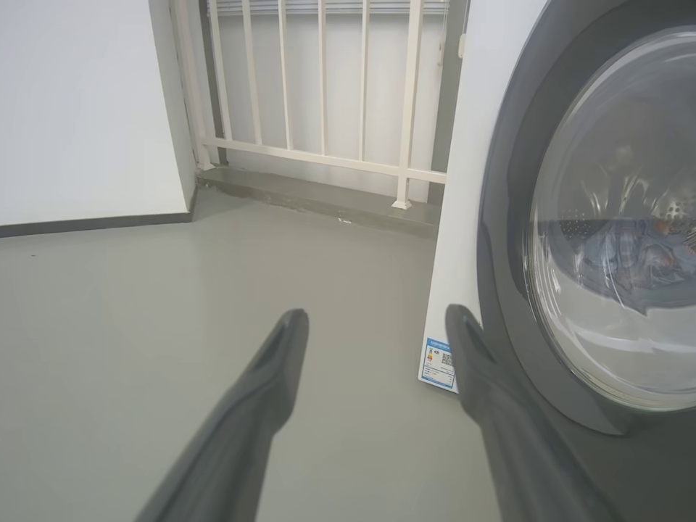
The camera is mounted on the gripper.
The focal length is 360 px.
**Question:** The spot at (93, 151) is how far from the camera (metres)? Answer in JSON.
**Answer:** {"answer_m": 1.419}

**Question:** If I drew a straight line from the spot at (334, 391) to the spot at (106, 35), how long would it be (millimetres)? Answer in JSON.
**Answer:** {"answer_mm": 1425}

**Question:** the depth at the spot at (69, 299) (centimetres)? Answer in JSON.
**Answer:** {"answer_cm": 102.3}

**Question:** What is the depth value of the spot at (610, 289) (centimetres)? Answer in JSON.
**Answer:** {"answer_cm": 48.5}

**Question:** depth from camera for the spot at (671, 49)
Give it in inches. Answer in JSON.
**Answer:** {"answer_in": 13.5}

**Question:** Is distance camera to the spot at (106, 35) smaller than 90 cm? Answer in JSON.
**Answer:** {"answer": false}

